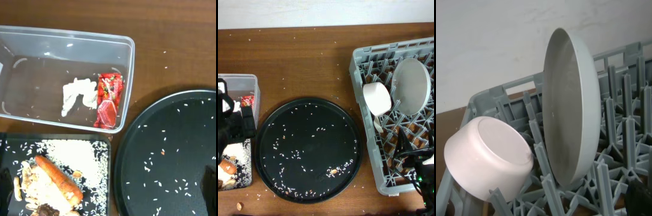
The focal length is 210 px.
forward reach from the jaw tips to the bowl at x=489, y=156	4.3 in
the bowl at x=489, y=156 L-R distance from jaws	Left by 1.4 in
